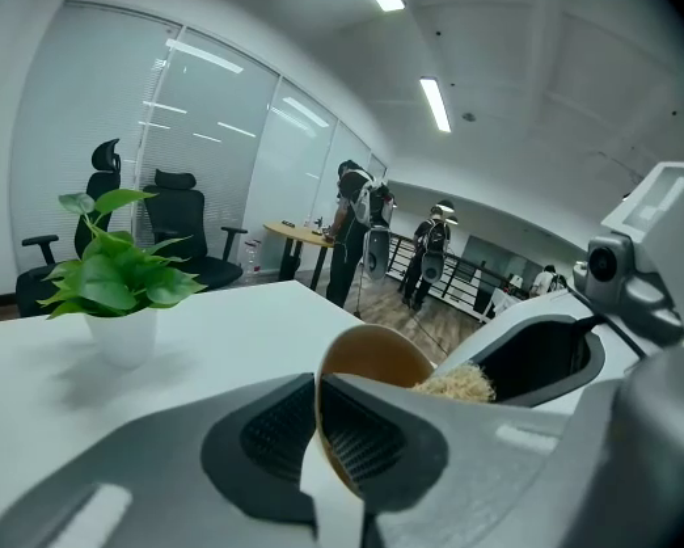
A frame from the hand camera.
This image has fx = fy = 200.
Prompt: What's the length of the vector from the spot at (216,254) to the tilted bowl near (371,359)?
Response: 2.06 m.

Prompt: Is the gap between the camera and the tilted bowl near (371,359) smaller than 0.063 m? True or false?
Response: False.

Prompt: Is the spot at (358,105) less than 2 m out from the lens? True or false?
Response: False.

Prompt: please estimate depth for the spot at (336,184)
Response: 2.77 m.

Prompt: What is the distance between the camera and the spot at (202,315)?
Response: 0.32 m.

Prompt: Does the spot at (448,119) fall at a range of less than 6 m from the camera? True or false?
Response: True.

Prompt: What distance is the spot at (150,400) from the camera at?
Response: 0.14 m.

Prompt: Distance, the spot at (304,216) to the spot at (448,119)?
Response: 2.68 m.

